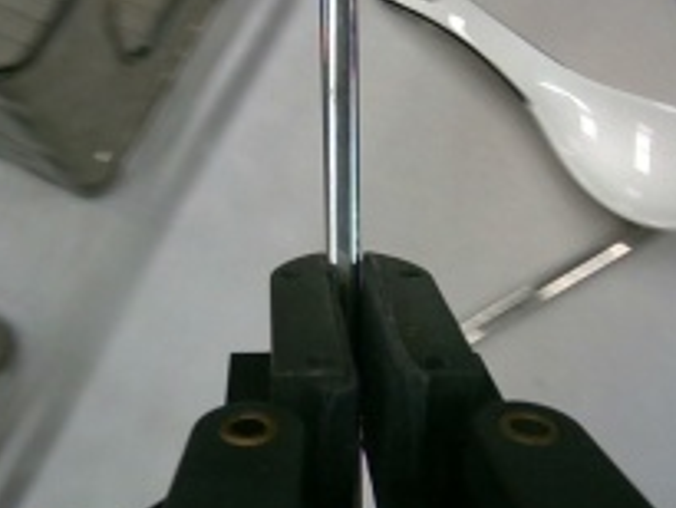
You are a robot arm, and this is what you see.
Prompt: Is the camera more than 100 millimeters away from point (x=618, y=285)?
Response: yes

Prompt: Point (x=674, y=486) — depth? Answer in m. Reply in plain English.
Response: Along the camera's viewing axis, point (x=674, y=486) is 0.209 meters out.

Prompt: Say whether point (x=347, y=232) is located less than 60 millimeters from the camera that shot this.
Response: no

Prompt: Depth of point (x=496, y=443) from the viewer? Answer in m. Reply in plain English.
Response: Relative to the camera, point (x=496, y=443) sits at a depth of 0.069 meters.

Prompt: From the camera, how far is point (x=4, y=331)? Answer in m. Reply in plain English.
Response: The camera sees point (x=4, y=331) at a depth of 0.212 meters.

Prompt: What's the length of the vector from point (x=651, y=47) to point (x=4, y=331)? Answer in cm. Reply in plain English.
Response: The estimated distance from point (x=4, y=331) to point (x=651, y=47) is 23.3 centimeters.

